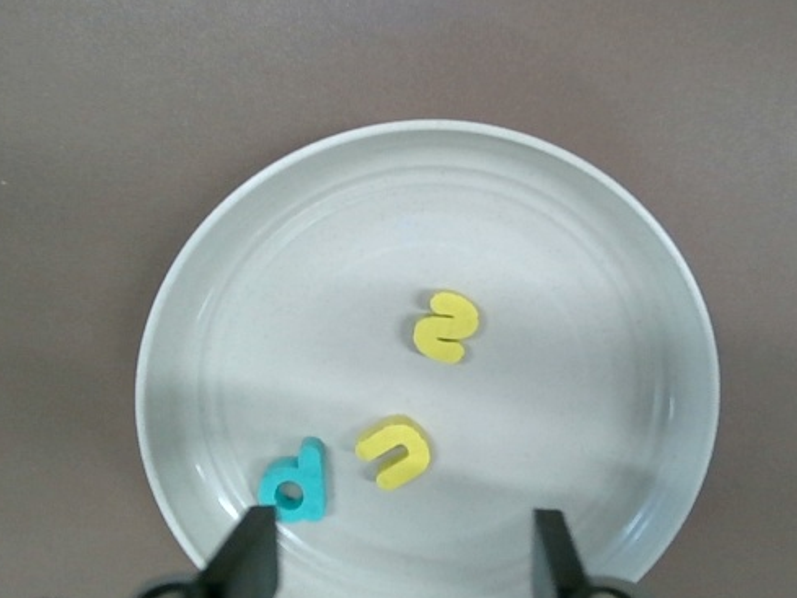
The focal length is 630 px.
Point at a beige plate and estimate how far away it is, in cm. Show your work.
Pixel: (577, 241)
Edge pixels: (184, 549), (665, 234)
Size in the image = sqrt((665 - 184)^2 + (549 - 234)^2) = 575 px
Physical size: about 19.6 cm
Depth = focal length * physical size / size in the image = 630 * 19.6 / 575 = 21.5 cm
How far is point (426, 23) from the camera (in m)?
0.212
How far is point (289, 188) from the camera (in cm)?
20.2
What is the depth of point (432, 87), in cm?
21.7
